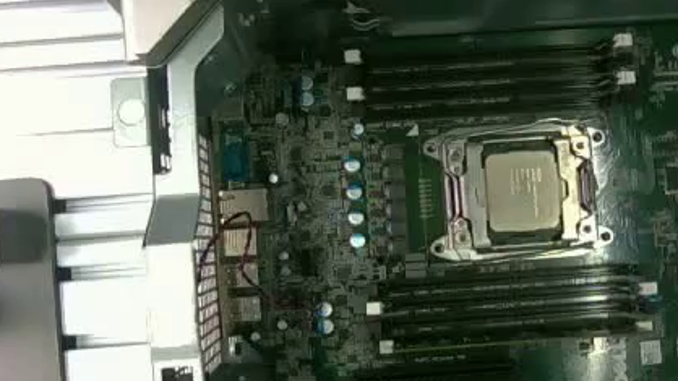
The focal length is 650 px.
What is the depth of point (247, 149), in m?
0.358
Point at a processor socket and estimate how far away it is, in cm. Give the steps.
Location: (521, 190)
Endpoints: (446, 195), (595, 186)
Apparent size = √((595 − 446)² + (195 − 186)²) = 149 px
True size ≈ 8.3 cm
Depth = focal length × true size / apparent size = 650 × 8.3 / 149 = 36.2 cm
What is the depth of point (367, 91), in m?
0.356
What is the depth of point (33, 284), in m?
0.366
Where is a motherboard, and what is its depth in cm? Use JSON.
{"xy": [489, 260], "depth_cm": 35.7}
